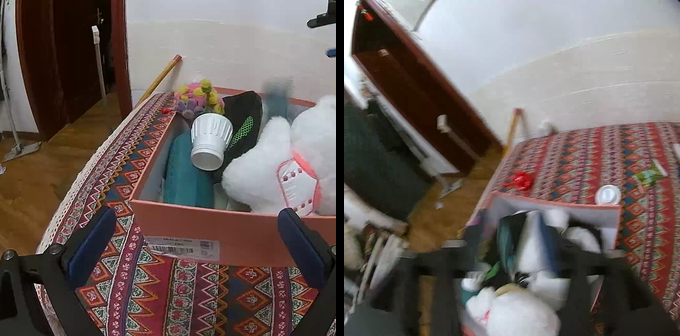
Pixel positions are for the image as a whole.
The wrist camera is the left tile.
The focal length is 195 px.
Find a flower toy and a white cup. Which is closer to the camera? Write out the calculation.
Flower toy: pixel (199, 96), depth: about 26.2 cm
White cup: pixel (210, 140), depth: about 23.5 cm
Comparison: 23.5 < 26.2
Closer to the camera: white cup
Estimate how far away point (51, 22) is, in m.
0.88
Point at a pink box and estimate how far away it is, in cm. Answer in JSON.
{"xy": [244, 237], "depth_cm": 17.3}
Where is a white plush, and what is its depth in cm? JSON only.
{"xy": [314, 158], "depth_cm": 17.7}
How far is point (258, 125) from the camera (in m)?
0.28
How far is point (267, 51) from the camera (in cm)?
64.6
